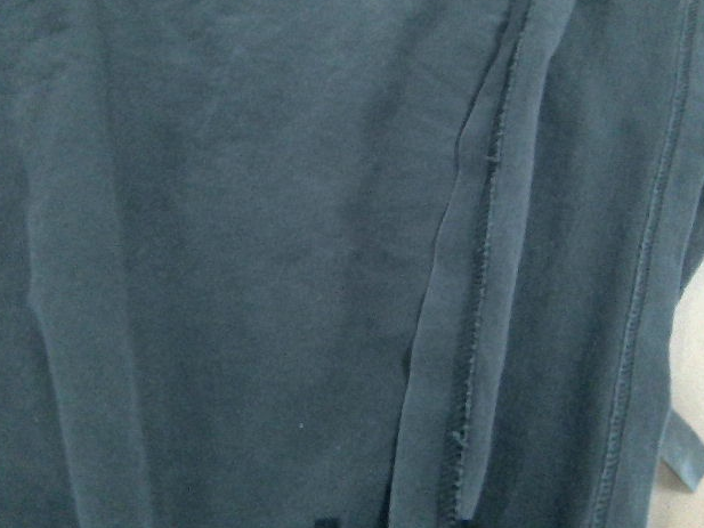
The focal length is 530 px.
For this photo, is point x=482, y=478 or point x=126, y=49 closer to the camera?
Point x=482, y=478.
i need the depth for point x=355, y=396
Around 189 mm.
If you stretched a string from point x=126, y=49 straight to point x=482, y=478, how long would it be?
Around 225 mm.
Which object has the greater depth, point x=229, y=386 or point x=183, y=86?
Point x=183, y=86.
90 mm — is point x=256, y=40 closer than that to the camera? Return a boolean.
False
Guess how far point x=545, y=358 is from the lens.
Around 196 mm.
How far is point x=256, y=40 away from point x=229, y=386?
Around 149 mm.
